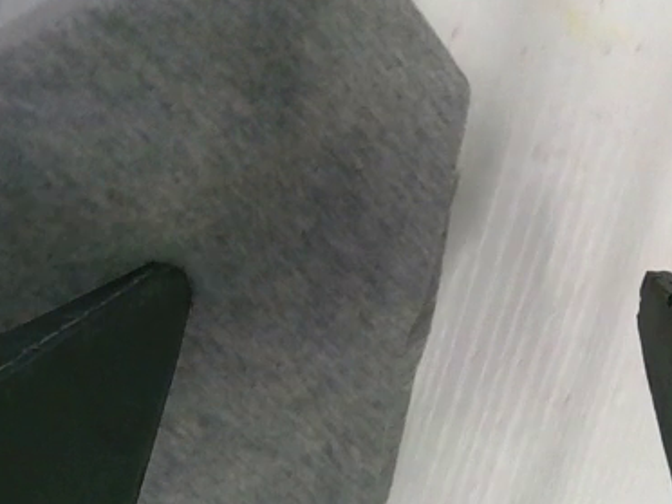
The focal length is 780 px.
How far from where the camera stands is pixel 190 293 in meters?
0.156

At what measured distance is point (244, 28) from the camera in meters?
0.142

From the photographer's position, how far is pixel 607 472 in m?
0.223

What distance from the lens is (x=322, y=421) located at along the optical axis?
17.4cm

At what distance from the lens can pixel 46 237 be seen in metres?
0.141

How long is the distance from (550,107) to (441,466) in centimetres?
9.3

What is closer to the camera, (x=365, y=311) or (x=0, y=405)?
(x=0, y=405)

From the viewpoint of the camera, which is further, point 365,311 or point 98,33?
point 365,311

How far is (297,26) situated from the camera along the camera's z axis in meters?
0.145

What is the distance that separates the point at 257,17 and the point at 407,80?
0.033 m

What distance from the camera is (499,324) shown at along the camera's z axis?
0.192 m

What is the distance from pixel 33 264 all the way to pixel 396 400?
0.270 feet

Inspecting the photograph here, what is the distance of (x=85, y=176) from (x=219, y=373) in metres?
0.048

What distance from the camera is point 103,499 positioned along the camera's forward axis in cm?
12.3

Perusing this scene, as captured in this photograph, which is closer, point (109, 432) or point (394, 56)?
point (109, 432)

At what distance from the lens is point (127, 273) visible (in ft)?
0.486

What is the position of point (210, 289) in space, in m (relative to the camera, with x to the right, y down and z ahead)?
(-0.024, 0.007, 0.157)

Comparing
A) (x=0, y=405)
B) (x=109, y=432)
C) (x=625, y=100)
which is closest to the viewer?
(x=0, y=405)

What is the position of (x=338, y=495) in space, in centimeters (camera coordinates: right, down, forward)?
(0.1, 5.5, 18.1)

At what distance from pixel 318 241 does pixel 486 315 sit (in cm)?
5.2

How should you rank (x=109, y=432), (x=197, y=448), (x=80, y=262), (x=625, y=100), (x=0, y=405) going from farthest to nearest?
(x=625, y=100), (x=197, y=448), (x=80, y=262), (x=109, y=432), (x=0, y=405)

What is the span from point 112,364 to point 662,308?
8.9cm

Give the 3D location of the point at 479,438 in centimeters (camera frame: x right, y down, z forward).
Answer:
(3.7, 4.7, 20.0)
